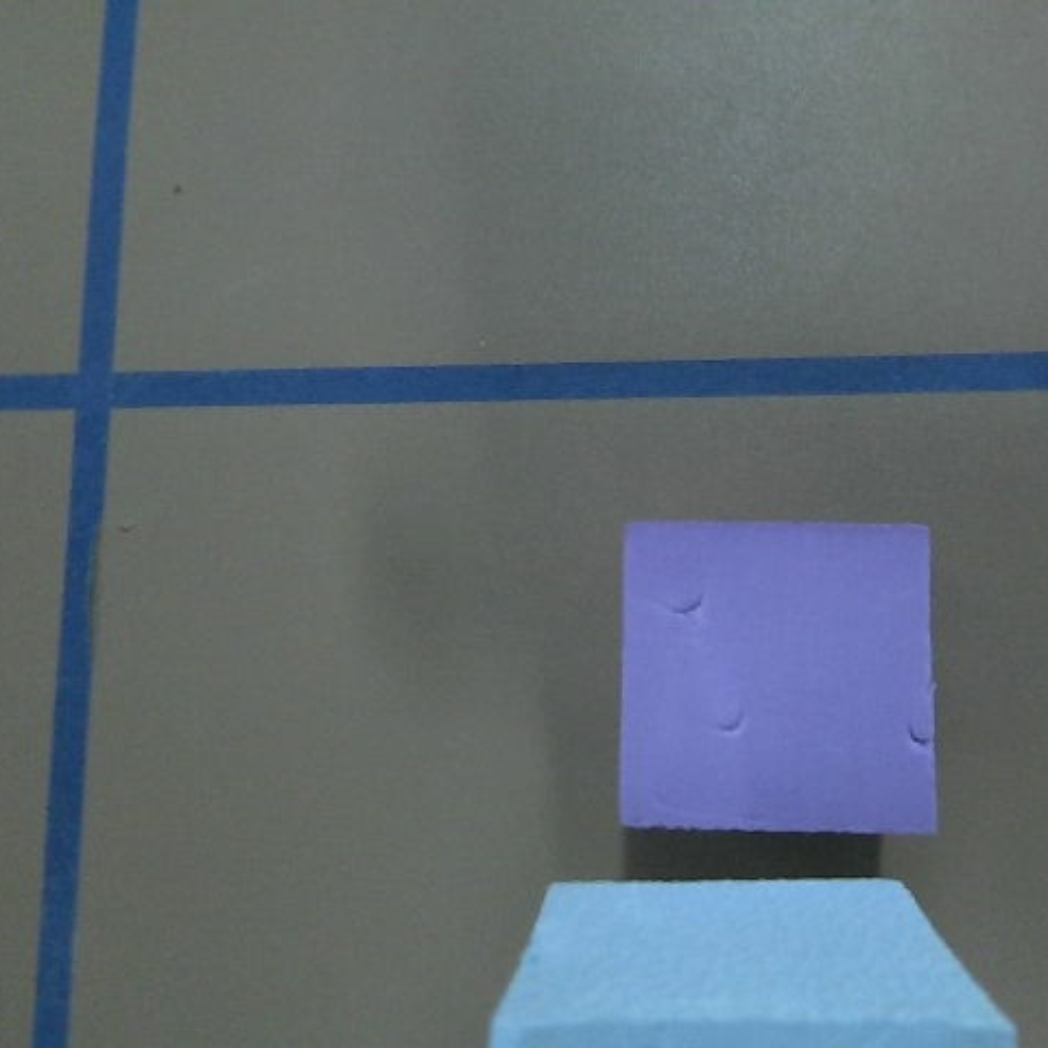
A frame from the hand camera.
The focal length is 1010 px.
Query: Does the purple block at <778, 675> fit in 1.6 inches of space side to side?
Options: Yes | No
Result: No
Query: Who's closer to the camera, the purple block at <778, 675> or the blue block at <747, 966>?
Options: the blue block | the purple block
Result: the blue block
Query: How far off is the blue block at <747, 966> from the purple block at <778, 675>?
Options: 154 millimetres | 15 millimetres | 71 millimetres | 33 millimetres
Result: 71 millimetres
